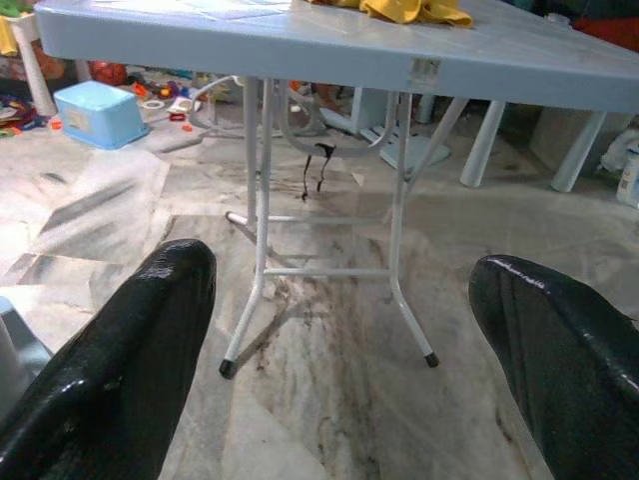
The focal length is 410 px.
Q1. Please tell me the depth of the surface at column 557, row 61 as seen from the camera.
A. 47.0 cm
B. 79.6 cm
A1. A

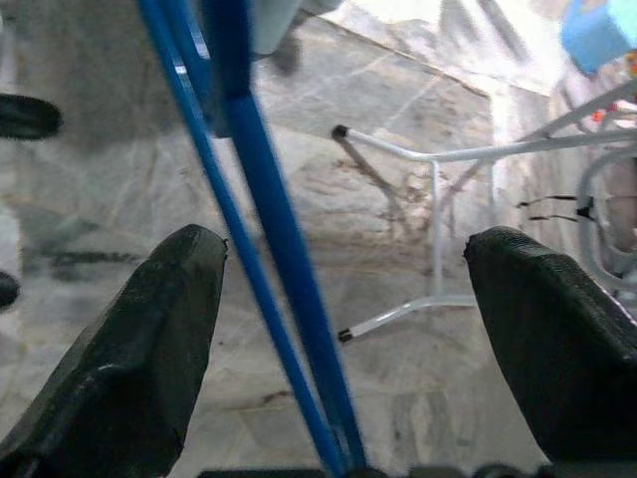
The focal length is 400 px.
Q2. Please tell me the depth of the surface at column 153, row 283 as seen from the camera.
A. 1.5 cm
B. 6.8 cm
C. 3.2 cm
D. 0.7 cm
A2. B

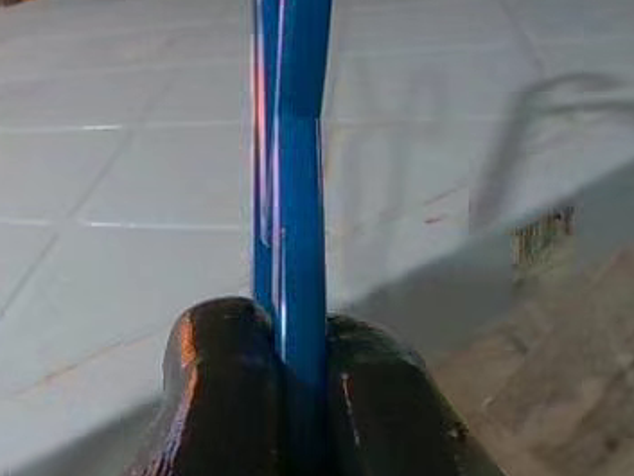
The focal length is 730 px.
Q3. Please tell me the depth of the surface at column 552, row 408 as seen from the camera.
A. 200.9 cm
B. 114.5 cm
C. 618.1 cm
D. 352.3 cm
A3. B

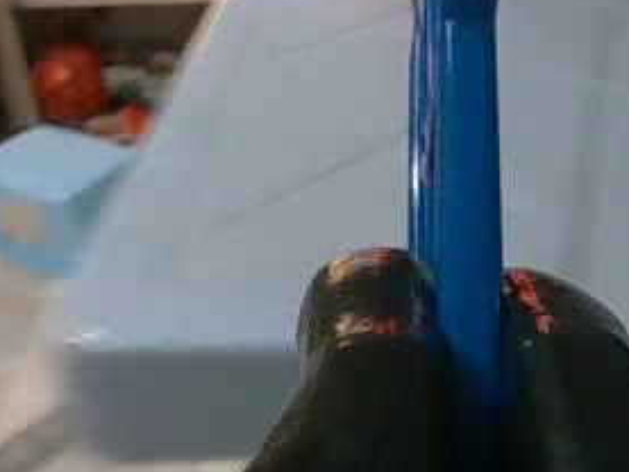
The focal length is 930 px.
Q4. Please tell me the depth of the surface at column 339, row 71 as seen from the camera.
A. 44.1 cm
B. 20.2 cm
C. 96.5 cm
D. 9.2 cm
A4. A

